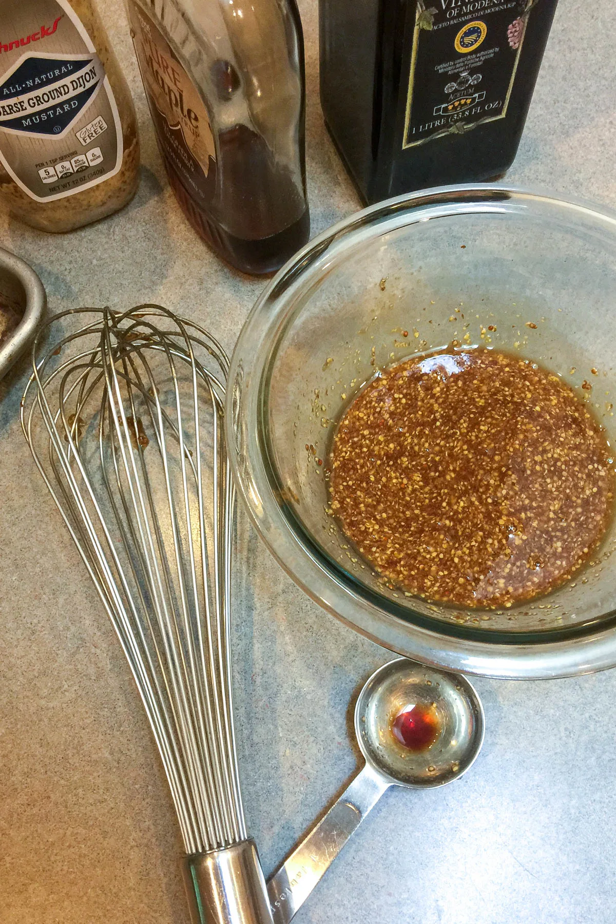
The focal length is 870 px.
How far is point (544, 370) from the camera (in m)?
0.308
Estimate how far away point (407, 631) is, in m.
0.235
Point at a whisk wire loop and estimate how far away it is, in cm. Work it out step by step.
Position in the image: (151, 526)
Edges: (106, 309), (217, 848)
Span in pixels = √((217 − 106)² + (848 − 309)²) = 550 px
Real span ≈ 18.5 cm
Depth = focal length × real span ÷ span in pixels = 870 × 18.5 ÷ 550 = 29.3 cm
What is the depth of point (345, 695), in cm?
28.2
